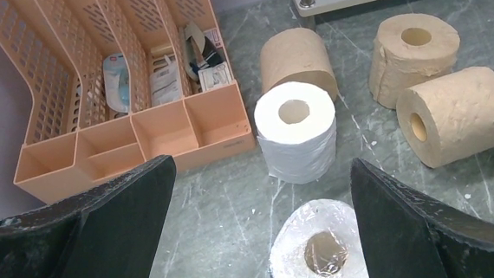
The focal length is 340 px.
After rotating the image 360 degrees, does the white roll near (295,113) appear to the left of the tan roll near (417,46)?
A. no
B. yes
B.
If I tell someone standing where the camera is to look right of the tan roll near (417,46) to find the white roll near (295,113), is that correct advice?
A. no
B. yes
A.
